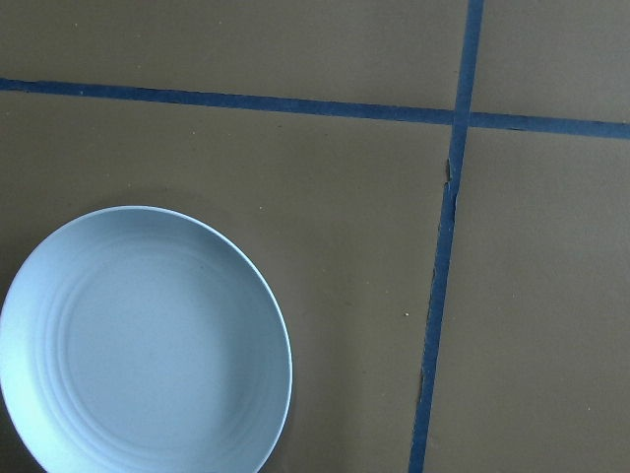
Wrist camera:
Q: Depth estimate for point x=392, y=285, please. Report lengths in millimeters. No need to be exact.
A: 325 millimeters.
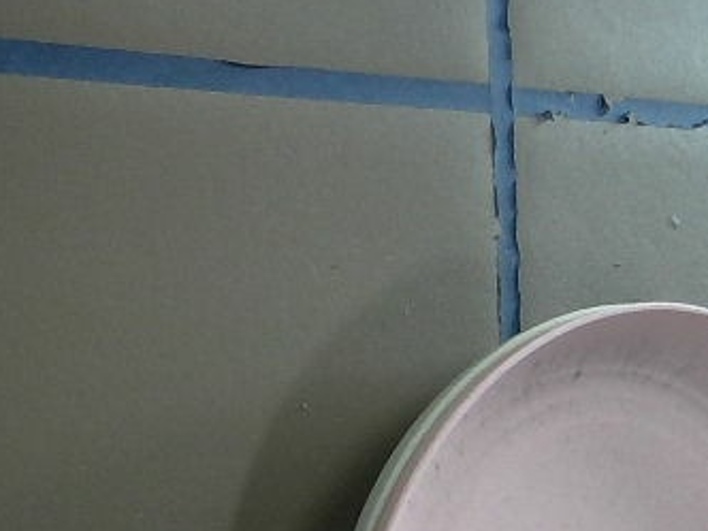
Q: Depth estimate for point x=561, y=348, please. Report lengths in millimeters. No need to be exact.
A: 318 millimeters.
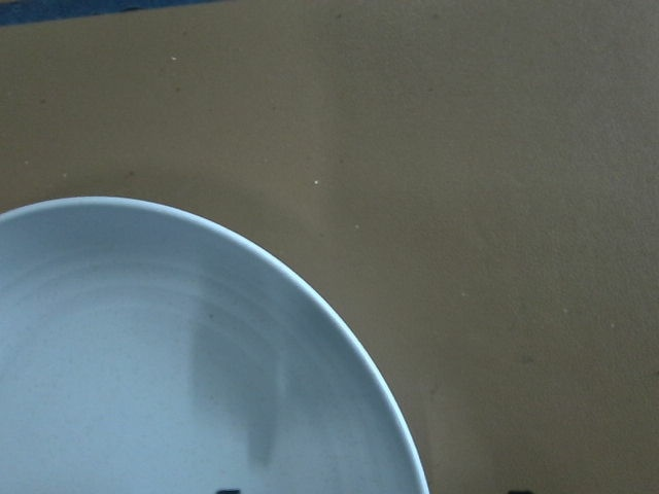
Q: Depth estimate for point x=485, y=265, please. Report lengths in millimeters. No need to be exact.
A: 162 millimeters.
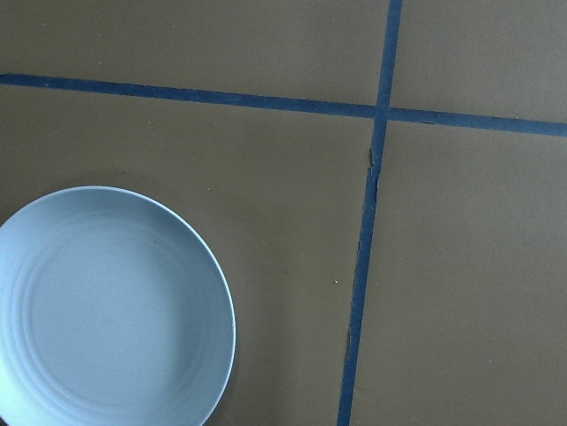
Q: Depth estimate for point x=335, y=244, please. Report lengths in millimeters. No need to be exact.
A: 336 millimeters.
